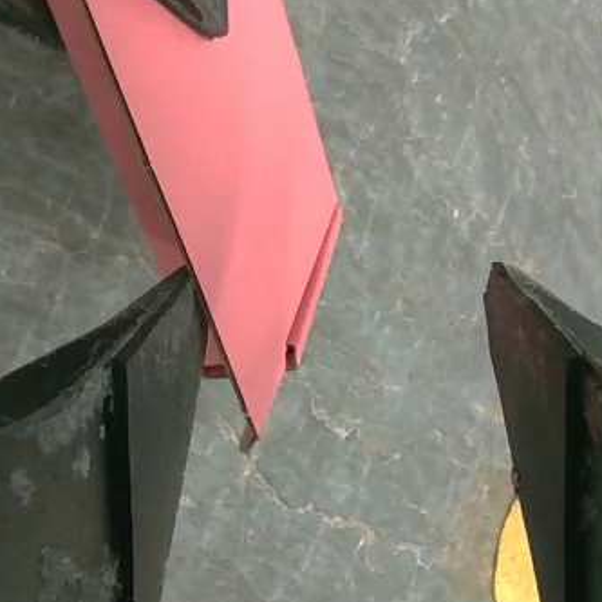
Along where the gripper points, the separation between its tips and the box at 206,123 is 2.6 cm.
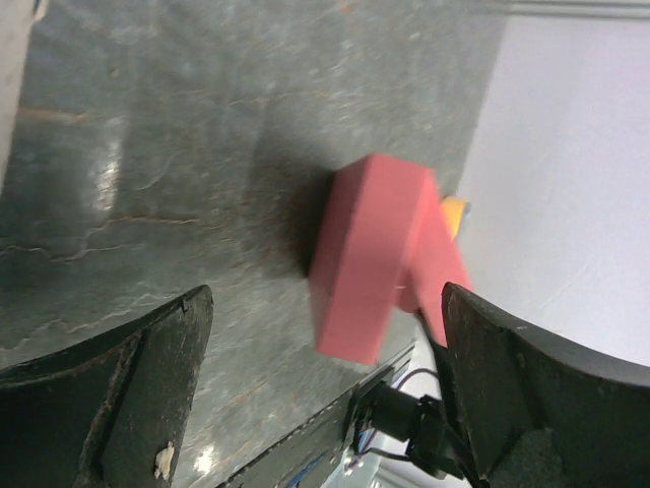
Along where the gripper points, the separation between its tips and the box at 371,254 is 1.3 cm.
